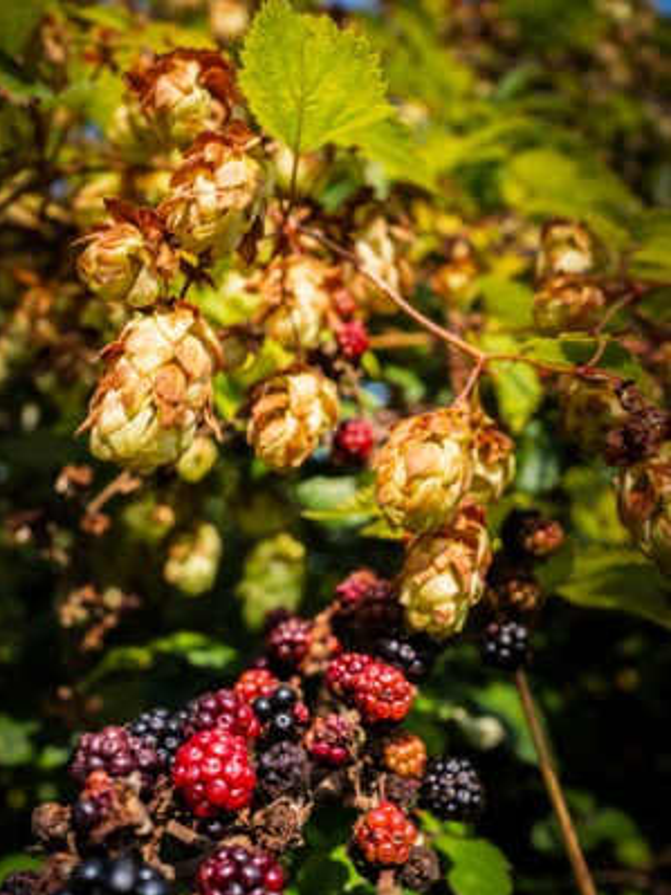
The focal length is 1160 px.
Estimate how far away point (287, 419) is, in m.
0.255
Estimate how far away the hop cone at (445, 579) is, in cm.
24.2
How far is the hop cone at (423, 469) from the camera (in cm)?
22.9
